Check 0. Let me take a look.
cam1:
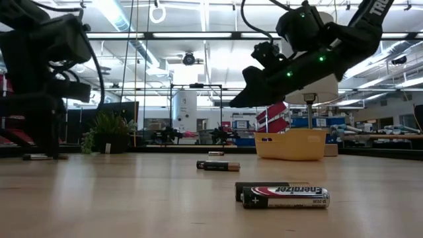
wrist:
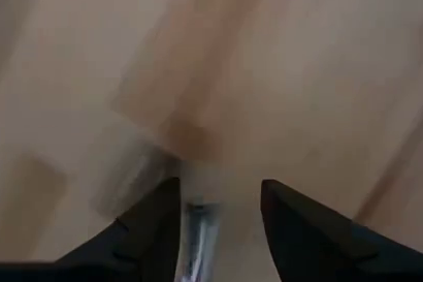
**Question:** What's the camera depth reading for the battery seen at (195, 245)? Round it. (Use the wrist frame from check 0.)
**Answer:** 12 cm

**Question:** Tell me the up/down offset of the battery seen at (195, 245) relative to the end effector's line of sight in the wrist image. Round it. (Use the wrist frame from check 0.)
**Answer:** down by 2 cm

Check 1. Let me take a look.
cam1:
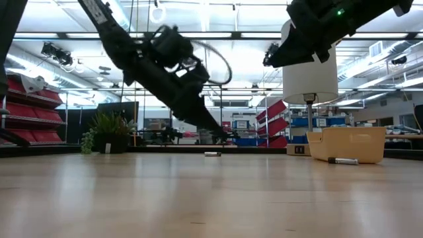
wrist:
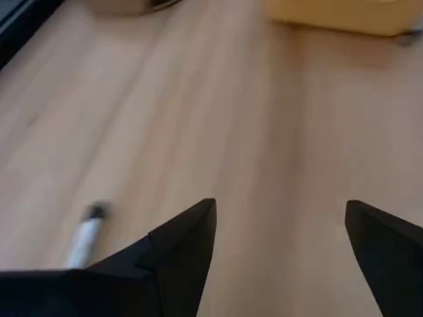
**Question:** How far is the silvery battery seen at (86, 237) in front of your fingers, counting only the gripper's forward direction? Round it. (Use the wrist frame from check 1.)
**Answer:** 4 cm

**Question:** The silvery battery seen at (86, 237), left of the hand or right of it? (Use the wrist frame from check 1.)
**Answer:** left

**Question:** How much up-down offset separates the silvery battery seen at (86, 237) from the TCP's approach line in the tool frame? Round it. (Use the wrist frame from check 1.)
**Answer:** down by 4 cm

